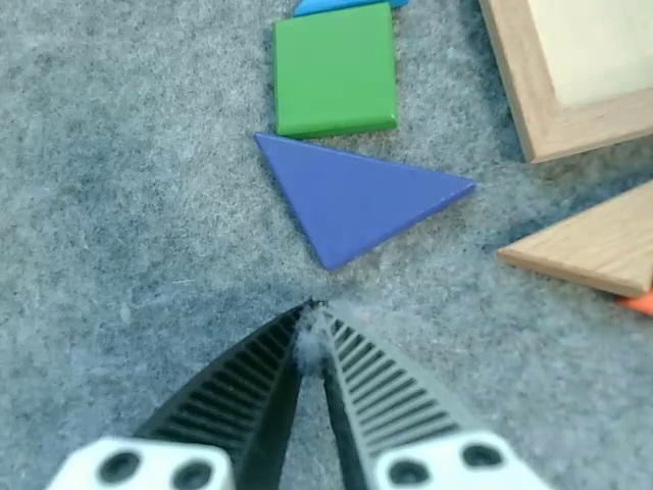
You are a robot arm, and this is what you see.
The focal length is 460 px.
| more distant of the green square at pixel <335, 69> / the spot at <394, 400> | the green square at pixel <335, 69> |
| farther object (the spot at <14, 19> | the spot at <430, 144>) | the spot at <14, 19> |
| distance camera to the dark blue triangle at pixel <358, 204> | 127 mm |
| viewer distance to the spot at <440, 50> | 134 mm |
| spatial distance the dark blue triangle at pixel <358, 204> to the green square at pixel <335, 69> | 39 mm |
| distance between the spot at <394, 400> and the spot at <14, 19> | 184 mm |
